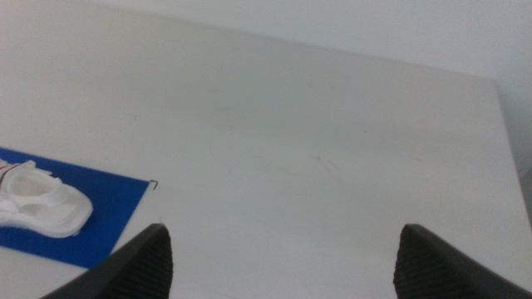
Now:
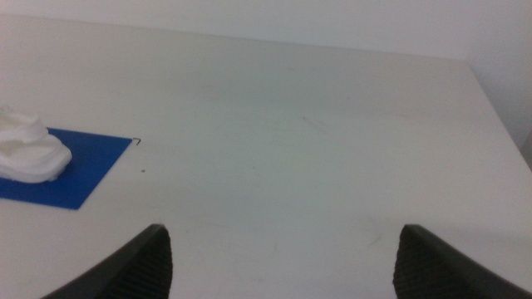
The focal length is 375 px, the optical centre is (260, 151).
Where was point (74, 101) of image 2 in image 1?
[91, 125]
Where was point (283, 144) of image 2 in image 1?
[296, 193]
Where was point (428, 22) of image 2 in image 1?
[460, 39]
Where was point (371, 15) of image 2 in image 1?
[400, 27]
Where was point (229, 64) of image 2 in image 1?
[245, 76]
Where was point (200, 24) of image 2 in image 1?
[217, 21]
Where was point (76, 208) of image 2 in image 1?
hidden
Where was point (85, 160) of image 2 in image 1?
[105, 208]
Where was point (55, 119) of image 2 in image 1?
[74, 150]
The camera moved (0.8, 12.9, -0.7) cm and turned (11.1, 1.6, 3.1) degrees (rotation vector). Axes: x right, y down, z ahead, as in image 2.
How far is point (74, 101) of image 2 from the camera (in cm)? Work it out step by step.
Match in image 1: (91, 125)
Lens distortion: small
Corrected for the turn = (91, 125) rotated by (-11.1, -1.6, -3.1) degrees = (78, 208)
Shift in y = 208 - 101 = 107 px
Pixels from centre = 208 - 151 = 57 px
Depth = (focal length * move down - pixels from centre * move ahead) / shift = (375 * 12.9 - 57 * (-0.7)) / 107 = (4837.5 - (-39.9)) / 107 = 4877.4 / 107 = 45.6 cm
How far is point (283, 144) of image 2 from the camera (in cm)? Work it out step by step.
Match in image 1: (296, 193)
Lens distortion: small
Corrected for the turn = (296, 193) rotated by (-11.1, -1.6, -3.1) degrees = (291, 267)
Shift in y = 267 - 144 = 123 px
Pixels from centre = 267 - 151 = 116 px
Depth = (focal length * move down - pixels from centre * move ahead) / shift = (375 * 12.9 - 116 * (-0.7)) / 123 = (4837.5 - (-81.2)) / 123 = 4918.7 / 123 = 40.0 cm
